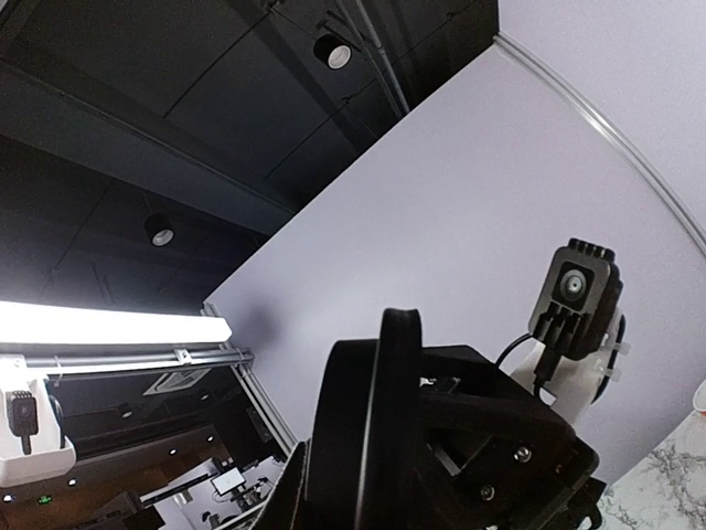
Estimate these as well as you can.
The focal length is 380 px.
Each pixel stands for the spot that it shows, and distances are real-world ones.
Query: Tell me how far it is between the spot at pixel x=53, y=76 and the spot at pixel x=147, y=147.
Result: approximately 76.6 cm
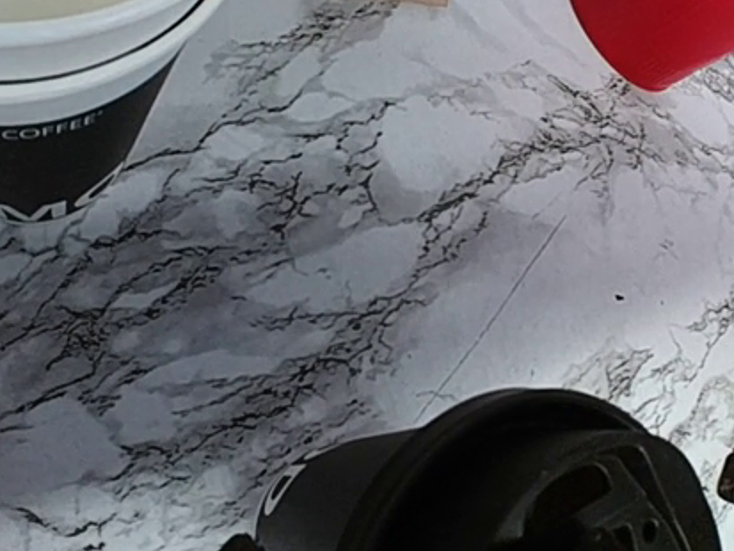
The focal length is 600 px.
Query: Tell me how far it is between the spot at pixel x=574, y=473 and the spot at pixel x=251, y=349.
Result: approximately 12.8 cm
